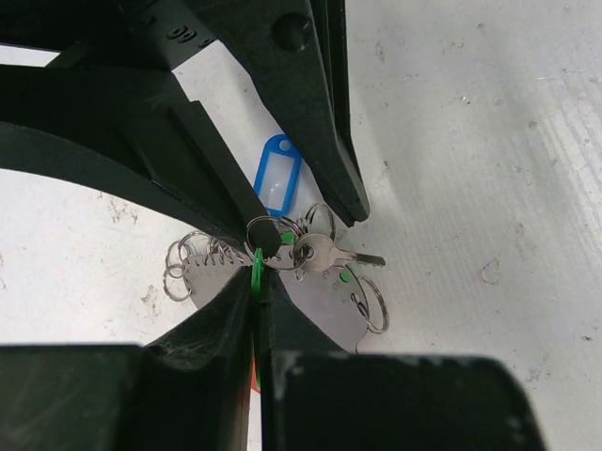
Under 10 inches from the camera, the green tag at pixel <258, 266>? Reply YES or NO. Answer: YES
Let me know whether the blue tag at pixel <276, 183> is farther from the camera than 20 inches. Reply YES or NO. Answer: NO
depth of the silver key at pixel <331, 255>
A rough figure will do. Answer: 6 inches
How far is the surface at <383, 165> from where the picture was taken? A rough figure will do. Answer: 8 inches
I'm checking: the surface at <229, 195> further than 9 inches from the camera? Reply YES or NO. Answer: NO
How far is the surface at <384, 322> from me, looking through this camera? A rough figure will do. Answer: 9 inches
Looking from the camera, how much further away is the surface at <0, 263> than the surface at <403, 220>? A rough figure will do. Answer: 4 inches
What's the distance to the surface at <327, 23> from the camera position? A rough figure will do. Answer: 5 inches
